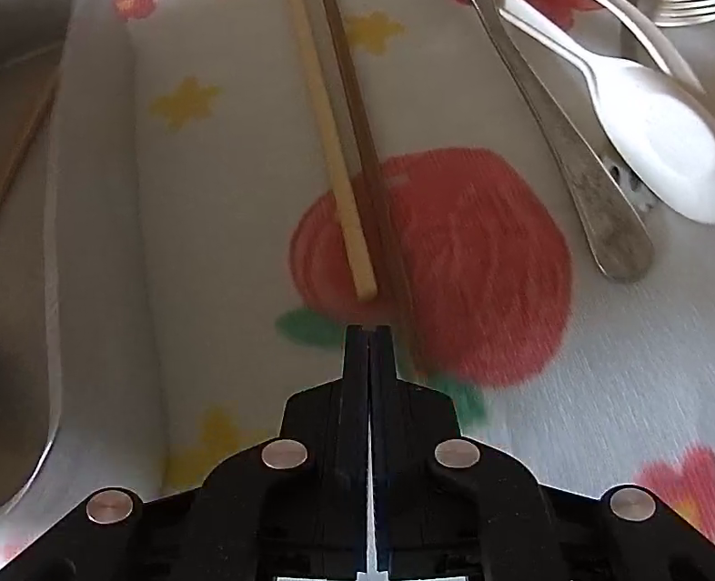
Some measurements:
What's the camera's distance to the brown chopstick at pixel column 0, row 185? Reply in plain English. It's roughly 6.9 in from the lens.
Can you tell me whether the metal fork at pixel column 689, row 6 or the point at column 138, row 572 is closer to the camera? Reply in plain English. That would be the point at column 138, row 572.
3 in: is the point at column 178, row 149 farther than that from the camera? Return a boolean. True
How far apart, point to point, are the brown chopstick at pixel column 0, row 185 and the point at column 138, row 572? Reply in plain English. They're about 6.7 in apart.
Checking: how far is the point at column 226, row 225 from the metal fork at pixel column 689, row 6? Reply in plain English. I'd say 8.0 in.
i need the depth for the point at column 23, row 107
Reply in plain English. Its depth is about 7.7 in.
